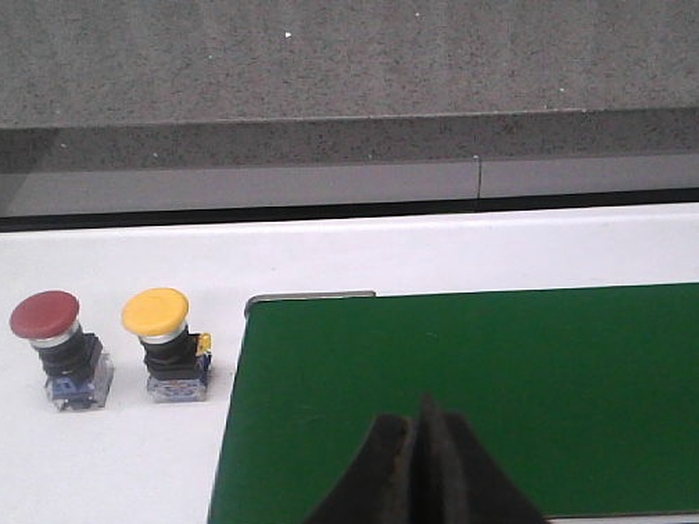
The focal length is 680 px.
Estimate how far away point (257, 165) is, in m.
0.548
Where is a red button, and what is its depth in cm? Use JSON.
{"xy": [46, 315], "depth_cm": 40.1}
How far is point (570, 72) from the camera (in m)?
0.562
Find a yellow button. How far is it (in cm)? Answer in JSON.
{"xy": [154, 312], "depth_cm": 40.2}
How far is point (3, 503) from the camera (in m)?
0.397
